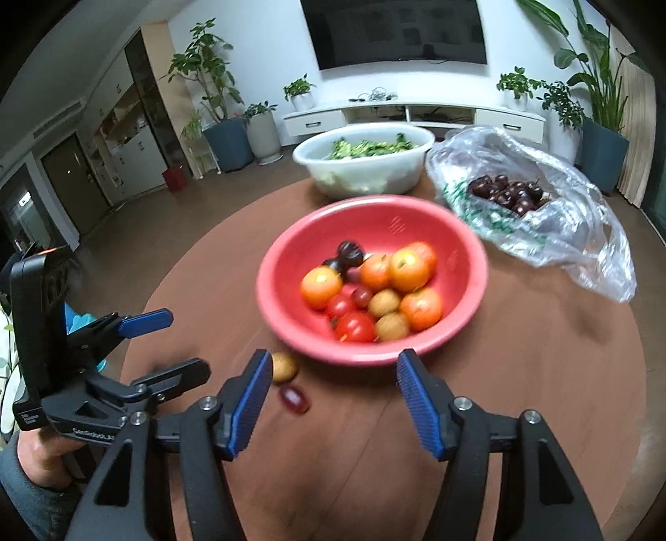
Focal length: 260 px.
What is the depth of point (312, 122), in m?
1.70
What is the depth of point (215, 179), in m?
2.23
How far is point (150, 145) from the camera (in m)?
2.27
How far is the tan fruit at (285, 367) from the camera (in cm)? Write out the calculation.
Physical size ≈ 2.4 cm
Edges: (284, 352), (286, 382)
Apparent size = √((286 − 284)² + (382 − 352)²) = 30 px
Depth = focal length × physical size ÷ apparent size = 260 × 2.4 ÷ 30 = 20.8 cm
